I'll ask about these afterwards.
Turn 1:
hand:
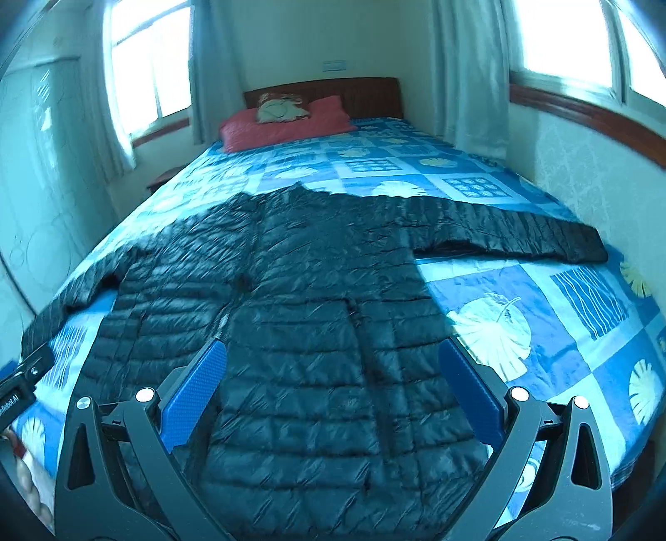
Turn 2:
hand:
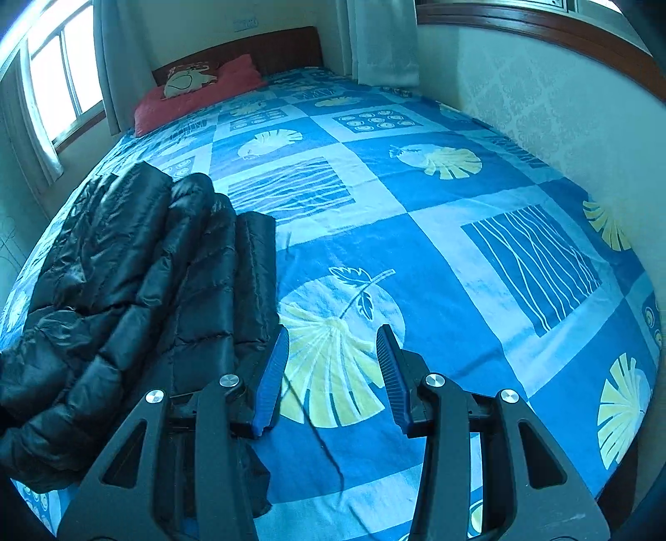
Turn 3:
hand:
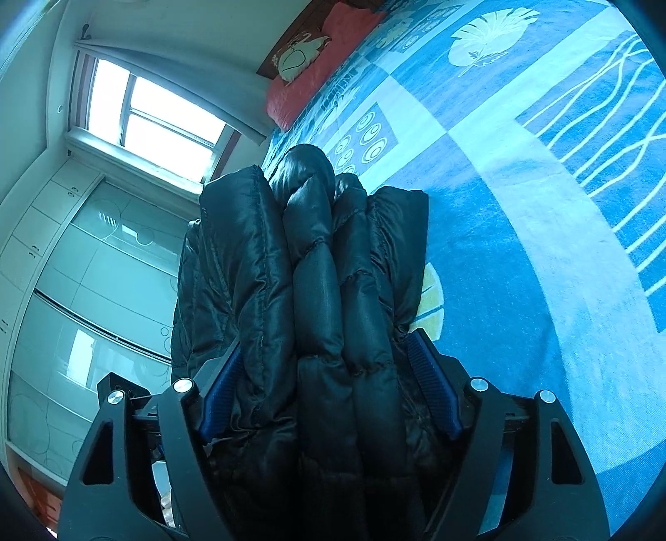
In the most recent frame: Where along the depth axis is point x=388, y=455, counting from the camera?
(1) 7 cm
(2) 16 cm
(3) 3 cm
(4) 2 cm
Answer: 1
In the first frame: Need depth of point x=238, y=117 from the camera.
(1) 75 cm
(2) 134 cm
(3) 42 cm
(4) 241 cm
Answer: 2
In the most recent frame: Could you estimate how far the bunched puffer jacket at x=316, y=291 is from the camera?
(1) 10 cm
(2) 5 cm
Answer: 1
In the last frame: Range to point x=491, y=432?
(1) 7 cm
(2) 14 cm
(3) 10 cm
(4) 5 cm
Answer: 4
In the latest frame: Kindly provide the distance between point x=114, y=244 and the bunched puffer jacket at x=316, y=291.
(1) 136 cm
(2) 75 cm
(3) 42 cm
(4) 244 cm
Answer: 4
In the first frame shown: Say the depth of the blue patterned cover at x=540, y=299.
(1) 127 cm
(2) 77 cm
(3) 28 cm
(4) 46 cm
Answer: 3
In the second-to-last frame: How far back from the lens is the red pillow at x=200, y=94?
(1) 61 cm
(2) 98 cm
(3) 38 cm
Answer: 2
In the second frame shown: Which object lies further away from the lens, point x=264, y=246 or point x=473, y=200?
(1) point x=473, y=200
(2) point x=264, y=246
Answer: 1
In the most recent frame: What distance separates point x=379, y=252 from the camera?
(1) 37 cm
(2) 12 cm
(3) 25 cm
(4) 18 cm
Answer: 2
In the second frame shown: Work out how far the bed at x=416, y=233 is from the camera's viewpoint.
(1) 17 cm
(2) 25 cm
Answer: 2
